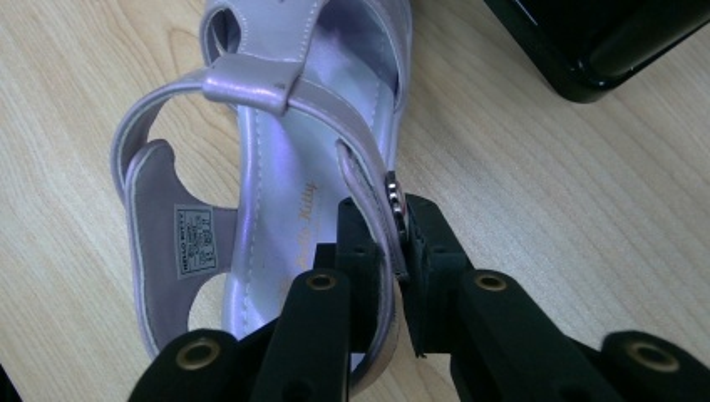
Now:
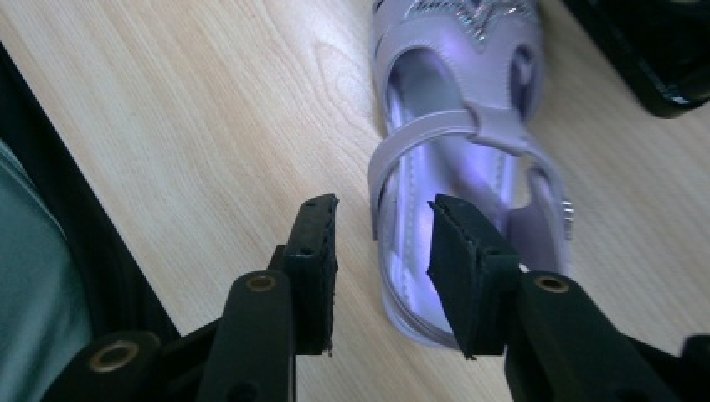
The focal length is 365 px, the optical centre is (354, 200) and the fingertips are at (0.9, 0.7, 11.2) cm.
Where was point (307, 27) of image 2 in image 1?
[159, 10]
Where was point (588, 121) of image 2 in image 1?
[490, 108]
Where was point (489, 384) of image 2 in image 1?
out of view
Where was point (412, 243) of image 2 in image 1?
[256, 260]
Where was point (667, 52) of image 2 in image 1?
[573, 22]
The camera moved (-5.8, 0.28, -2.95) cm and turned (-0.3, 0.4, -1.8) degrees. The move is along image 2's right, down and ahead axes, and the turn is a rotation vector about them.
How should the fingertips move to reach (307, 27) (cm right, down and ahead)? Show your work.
Same point in image 1: (159, 10)
Lens distortion: small
Without the rotation = (159, 10) rotated by (0.3, -0.4, 1.8) degrees = (161, 1)
Shift in x = 161 - 307 = -146 px
Pixels from centre = 161 - 354 = -193 px
Depth = (focal length * move right - pixels from centre * move ahead) / shift = (365 * (-5.8) - (-193) * (-2.95)) / (-146) = (-2117 - 569.35) / (-146) = -2686.35 / (-146) = 18.4 cm
Right of the camera = (x - centre x) * depth / focal length = (307 - 354) * 18.4 / 365 = -2.4 cm
Down from the camera = (y - centre y) * depth / focal length = (27 - 200) * 18.4 / 365 = -8.7 cm
Offset = (right, down, depth) - fingertips = (-2.4, -8.7, 18.4) - (0.9, 0.7, 11.2) = (-3.3, -9.4, 7.2) cm
If I closed now, would that point be between the fingertips? no
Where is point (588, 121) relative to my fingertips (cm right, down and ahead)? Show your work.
Same point in image 1: (490, 108)
Lens distortion: small
Without the rotation = (490, 108) rotated by (0.3, -0.4, 1.8) degrees = (490, 110)
Shift in x = 490 - 588 = -98 px
Pixels from centre = 490 - 354 = 136 px
Depth = (focal length * move right - pixels from centre * move ahead) / shift = (365 * (-5.8) - 136 * (-2.95)) / (-98) = (-2117 - (-401.2)) / (-98) = -1715.8 / (-98) = 17.5 cm
Right of the camera = (x - centre x) * depth / focal length = (588 - 354) * 17.5 / 365 = 11.2 cm
Down from the camera = (y - centre y) * depth / focal length = (121 - 200) * 17.5 / 365 = -3.8 cm
Offset = (right, down, depth) - fingertips = (11.2, -3.8, 17.5) - (0.9, 0.7, 11.2) = (10.3, -4.5, 6.3) cm
If I closed now, would that point be between the fingertips? no
